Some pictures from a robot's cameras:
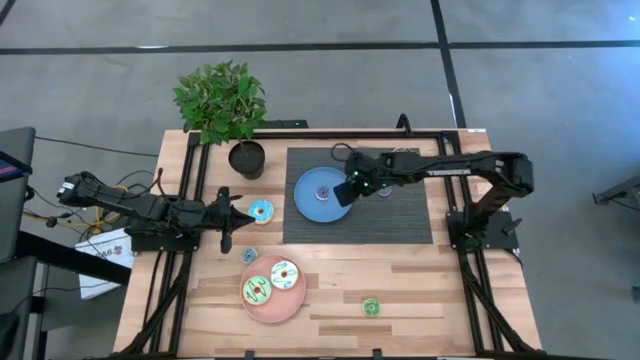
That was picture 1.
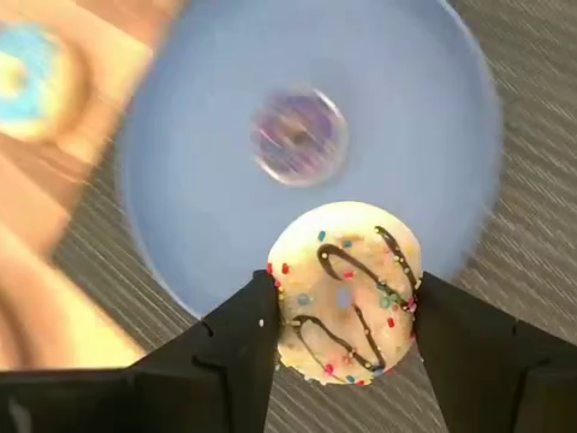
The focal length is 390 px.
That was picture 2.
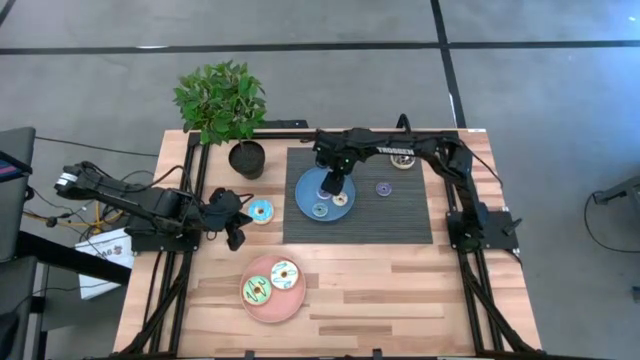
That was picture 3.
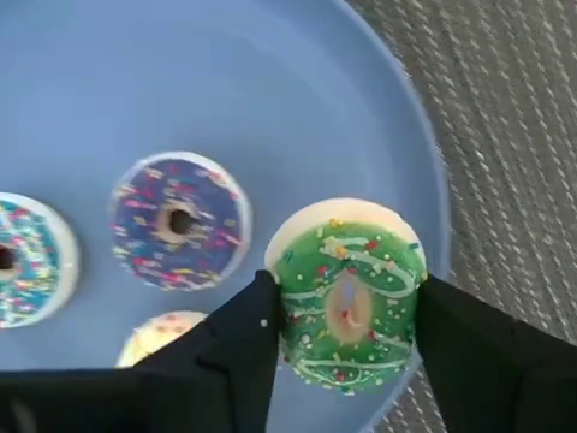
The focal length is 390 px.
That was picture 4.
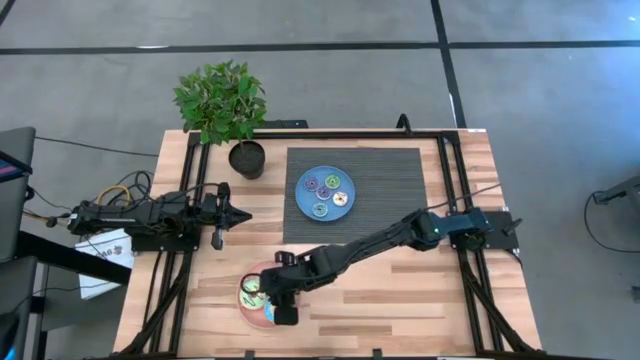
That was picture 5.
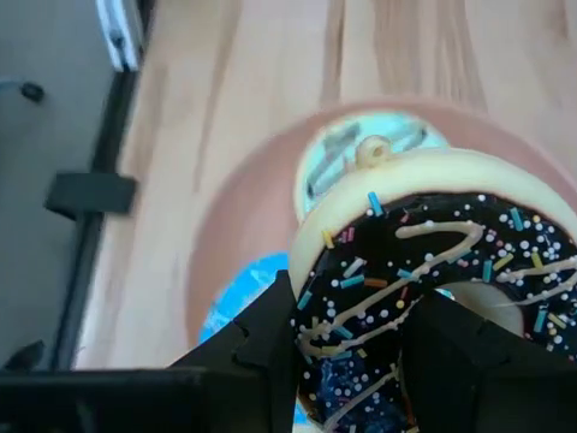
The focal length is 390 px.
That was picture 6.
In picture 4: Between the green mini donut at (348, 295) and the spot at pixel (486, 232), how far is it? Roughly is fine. I get 9 cm.
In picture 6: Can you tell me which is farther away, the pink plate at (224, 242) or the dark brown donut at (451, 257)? The pink plate is further.
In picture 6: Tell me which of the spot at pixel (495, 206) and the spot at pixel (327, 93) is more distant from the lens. The spot at pixel (327, 93) is further away.
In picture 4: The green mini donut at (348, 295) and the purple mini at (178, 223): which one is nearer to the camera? The green mini donut is in front.
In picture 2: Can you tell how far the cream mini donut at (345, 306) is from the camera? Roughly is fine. Depth: 10 cm.
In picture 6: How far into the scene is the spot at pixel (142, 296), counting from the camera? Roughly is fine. Approximately 21 cm.
